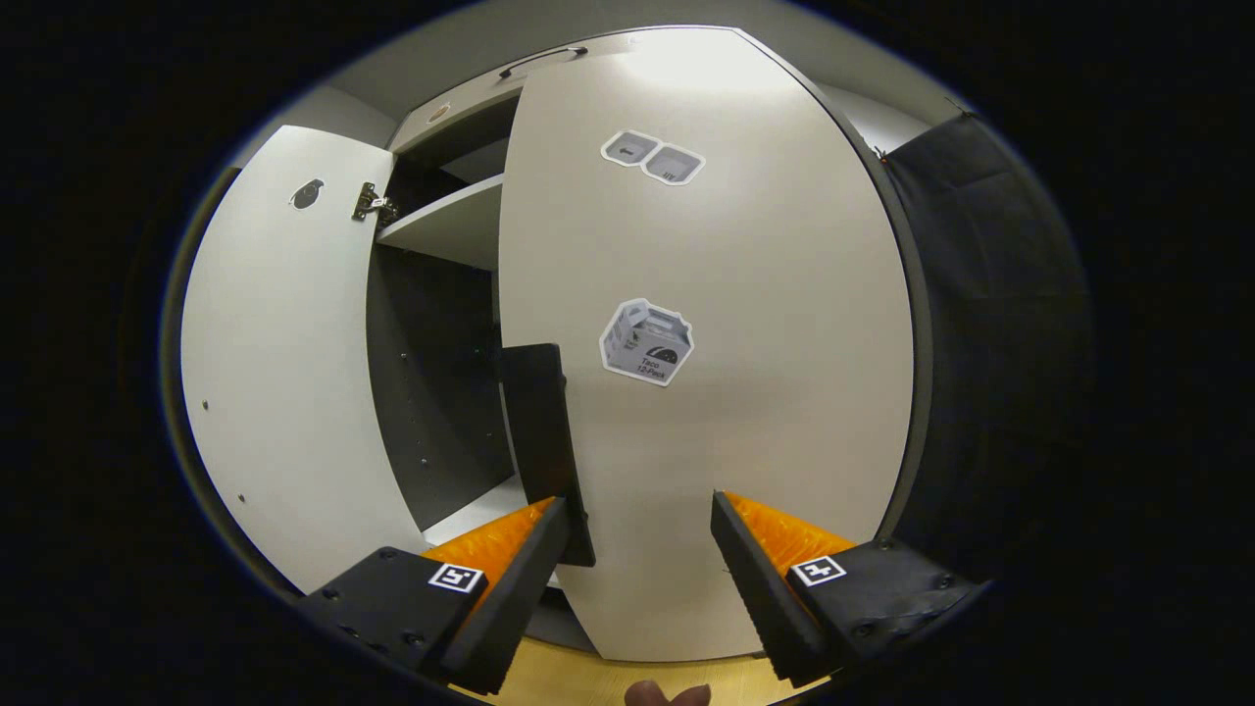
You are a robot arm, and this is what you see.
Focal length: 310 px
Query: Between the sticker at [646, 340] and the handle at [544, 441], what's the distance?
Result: About 74 mm.
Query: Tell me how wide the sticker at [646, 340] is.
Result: I'd say 42 mm.
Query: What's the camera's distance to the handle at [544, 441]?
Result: It's about 136 mm away.
